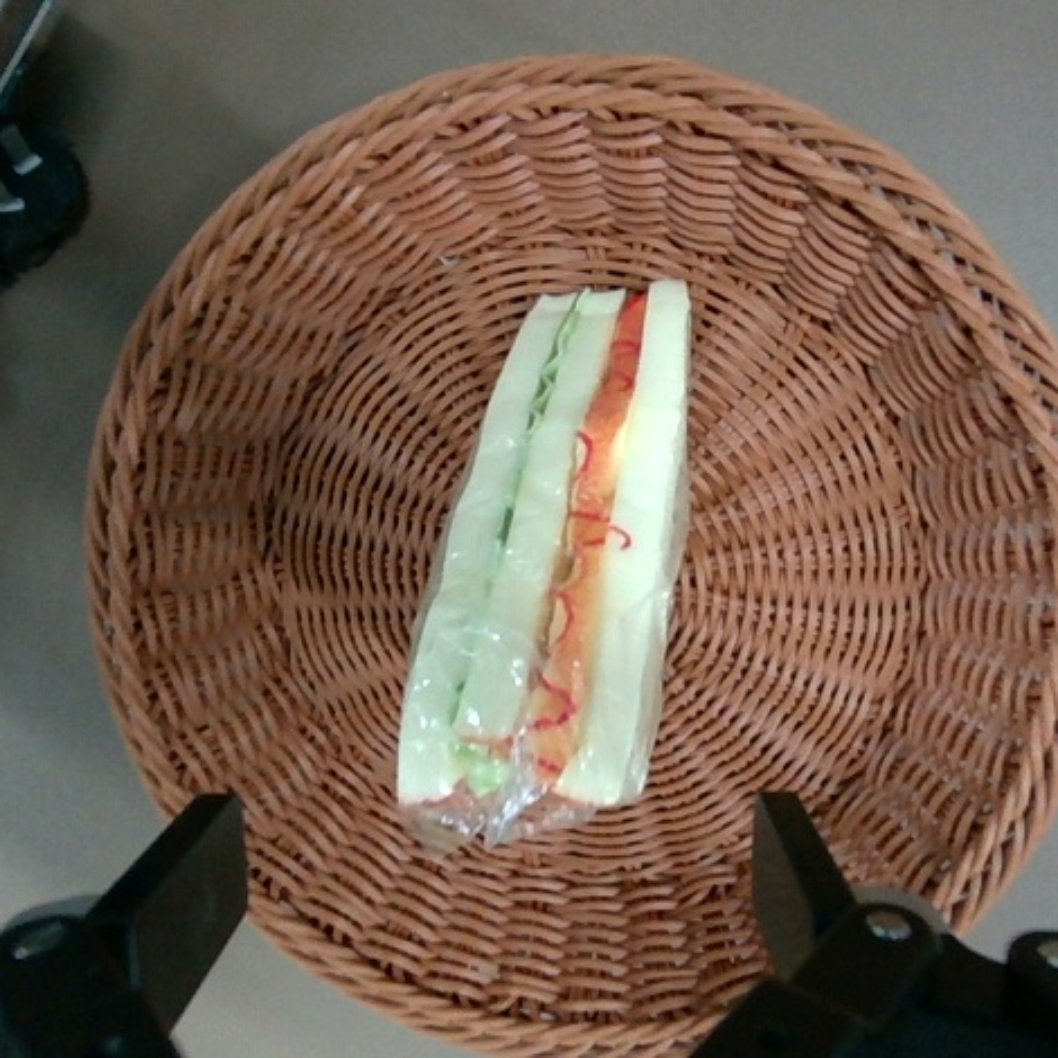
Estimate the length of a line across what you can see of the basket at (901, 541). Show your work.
Physical size ≈ 29.4 cm
Edges: (131, 754), (1055, 344)
Size in pixels = √((1055 − 131)² + (754 − 344)²) = 1011 px
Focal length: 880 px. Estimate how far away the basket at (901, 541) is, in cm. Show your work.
Distance = focal length × physical size ÷ size in pixels = 880 × 29.4 ÷ 1011 = 25.6 cm
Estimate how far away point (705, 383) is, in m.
0.270
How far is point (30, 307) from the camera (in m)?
0.308
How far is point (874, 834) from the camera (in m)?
0.273
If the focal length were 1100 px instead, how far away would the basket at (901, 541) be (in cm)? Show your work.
Distance = focal length × physical size ÷ size in pixels = 1100 × 29.4 ÷ 1011 = 32.0 cm
